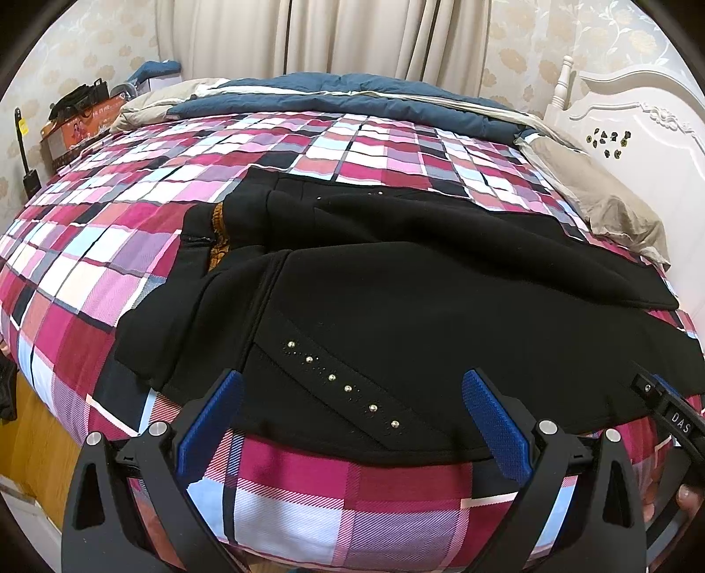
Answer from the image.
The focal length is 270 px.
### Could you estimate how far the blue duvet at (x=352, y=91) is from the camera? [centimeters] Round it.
About 68 centimeters from the camera.

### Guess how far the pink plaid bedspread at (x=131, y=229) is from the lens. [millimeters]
Depth: 234 millimeters.

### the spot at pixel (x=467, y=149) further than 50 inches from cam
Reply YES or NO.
NO

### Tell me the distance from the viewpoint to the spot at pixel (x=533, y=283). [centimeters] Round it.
Close to 23 centimeters.

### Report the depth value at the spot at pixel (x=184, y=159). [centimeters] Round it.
Roughly 38 centimeters.

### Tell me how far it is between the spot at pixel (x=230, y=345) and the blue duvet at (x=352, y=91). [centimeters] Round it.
The distance is about 86 centimeters.

